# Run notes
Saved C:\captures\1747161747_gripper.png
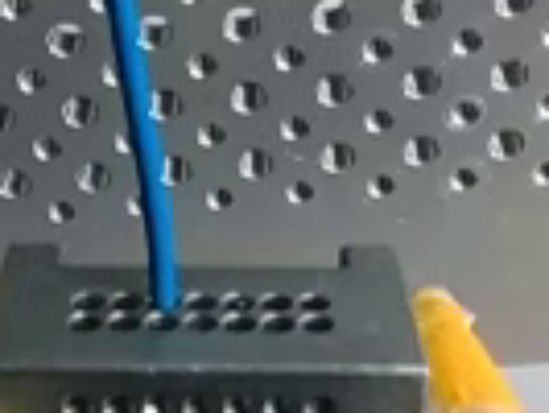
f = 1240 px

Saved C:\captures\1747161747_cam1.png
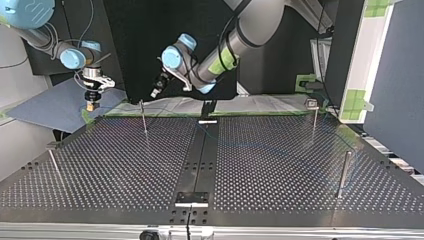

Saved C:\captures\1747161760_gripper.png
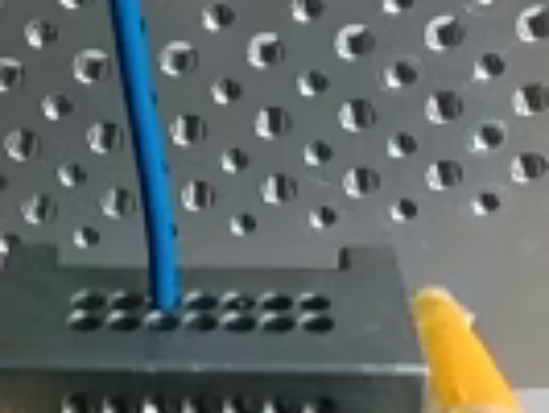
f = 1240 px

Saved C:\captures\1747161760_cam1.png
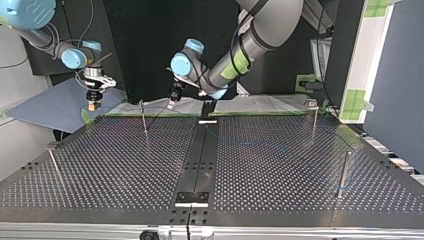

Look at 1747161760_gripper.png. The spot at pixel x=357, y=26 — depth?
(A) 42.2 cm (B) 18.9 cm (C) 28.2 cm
C
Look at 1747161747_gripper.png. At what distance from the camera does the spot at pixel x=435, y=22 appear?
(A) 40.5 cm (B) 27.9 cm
B
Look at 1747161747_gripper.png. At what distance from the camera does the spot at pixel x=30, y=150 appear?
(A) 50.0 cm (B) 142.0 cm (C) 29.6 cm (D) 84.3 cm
C
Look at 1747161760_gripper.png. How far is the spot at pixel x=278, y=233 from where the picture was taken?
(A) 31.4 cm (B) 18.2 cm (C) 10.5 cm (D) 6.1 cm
A
